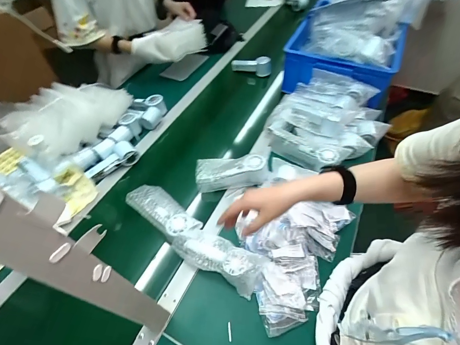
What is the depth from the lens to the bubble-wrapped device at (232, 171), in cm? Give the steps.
Opposite edges: (195, 177), (268, 169)
True size across the line of sight ≈ 20.5 cm
Apparent size = sqrt((268 - 195)^2 + (177 - 169)^2) = 73 px
Focal length ≈ 250 px
Distance = focal length * true size / apparent size = 250 * 20.5 / 73 = 70.2 cm
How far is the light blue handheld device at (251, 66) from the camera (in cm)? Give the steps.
Opposite edges: (232, 70), (271, 65)
True size across the line of sight ≈ 16.0 cm
Apparent size = sqrt((271 - 232)^2 + (70 - 65)^2) = 39 px
Distance = focal length * true size / apparent size = 250 * 16.0 / 39 = 102.6 cm
